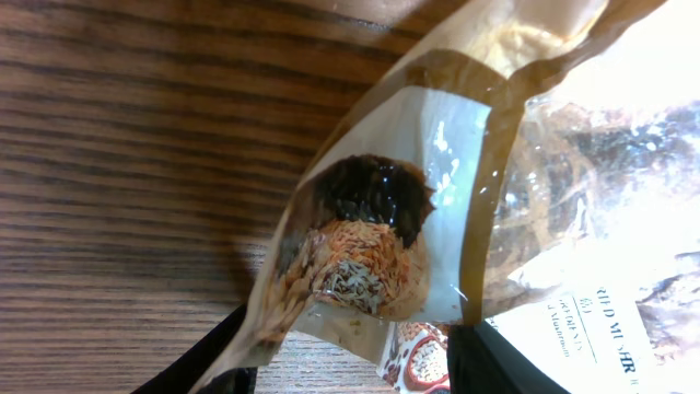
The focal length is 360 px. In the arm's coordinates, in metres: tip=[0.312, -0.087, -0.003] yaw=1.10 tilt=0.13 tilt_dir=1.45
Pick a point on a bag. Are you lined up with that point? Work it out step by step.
Bag: pixel (494, 198)
Where the gripper would land: (347, 321)
Offset right in the picture ≈ 0.035 m
Offset up in the picture ≈ 0.035 m
Picture right, in the arm's axes = (cos(yaw), sin(yaw)) = (cos(1.10), sin(1.10)) = (0.454, 0.891)
Picture up, in the arm's axes = (-sin(yaw), cos(yaw)) = (-0.891, 0.454)
Move = offset right · picture right + offset up · picture up = 0.035 · (0.454, 0.891) + 0.035 · (-0.891, 0.454) = (-0.015, 0.047) m
Target = tip + move = (0.312, -0.087) + (-0.015, 0.047) = (0.297, -0.040) m
Distance to move = √((-0.015)² + 0.047²) = 0.049 m
Lined up (within 0.02 m)? 0.049 ≥ 0.02, so no
